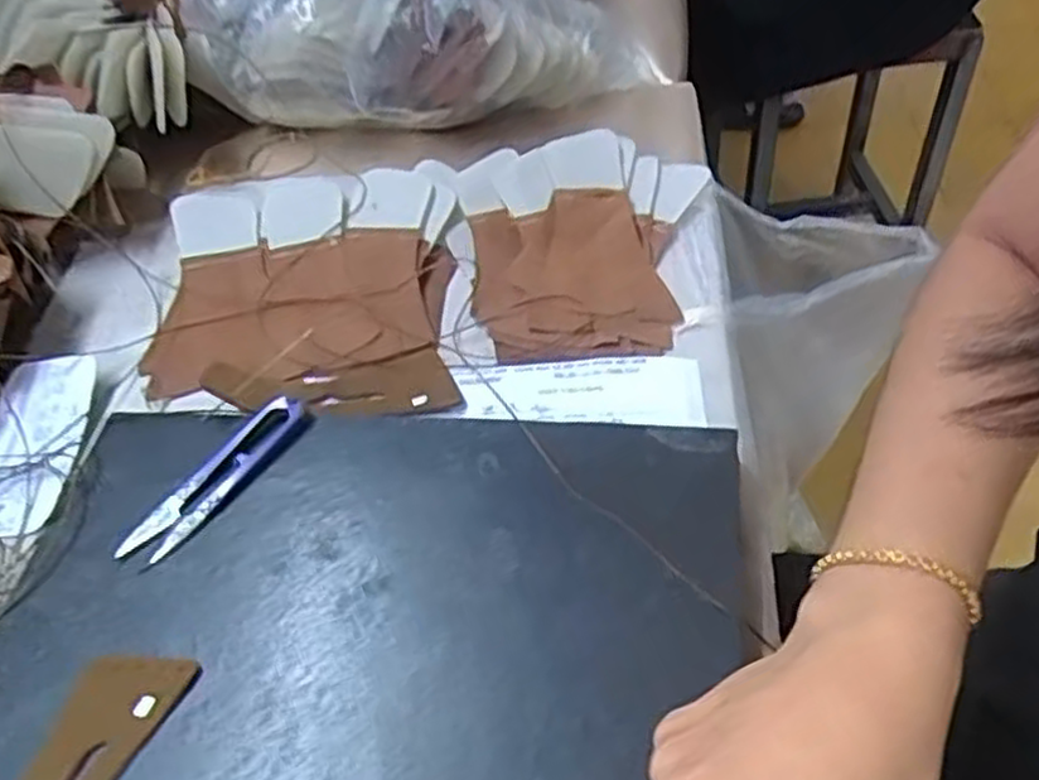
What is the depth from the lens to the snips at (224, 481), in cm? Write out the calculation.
Opposite edges: (123, 562), (295, 398)
Actual span across the view ≈ 10.7 cm
Apparent span = √((295 - 123)² + (562 - 398)²) = 238 px
Focal length ≈ 900 px
Depth = focal length × actual span / apparent span = 900 × 10.7 / 238 = 40.5 cm
